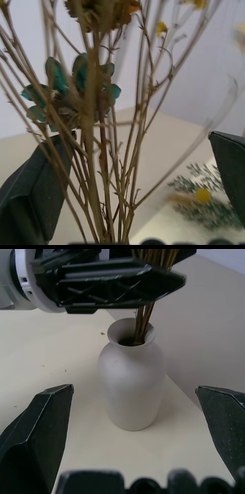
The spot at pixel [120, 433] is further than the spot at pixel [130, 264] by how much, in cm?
That's about 18.3 cm.
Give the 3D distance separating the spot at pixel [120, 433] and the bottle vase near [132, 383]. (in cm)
Somewhere around 9.9 cm.
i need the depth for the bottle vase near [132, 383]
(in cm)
That's 21.7 cm.
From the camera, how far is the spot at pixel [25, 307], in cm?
About 18.3 cm.
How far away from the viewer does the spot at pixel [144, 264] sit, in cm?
It's 9.7 cm away.
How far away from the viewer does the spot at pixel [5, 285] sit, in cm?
Estimated at 16.2 cm.
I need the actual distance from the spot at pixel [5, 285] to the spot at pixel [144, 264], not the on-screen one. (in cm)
My estimate is 12.6 cm.
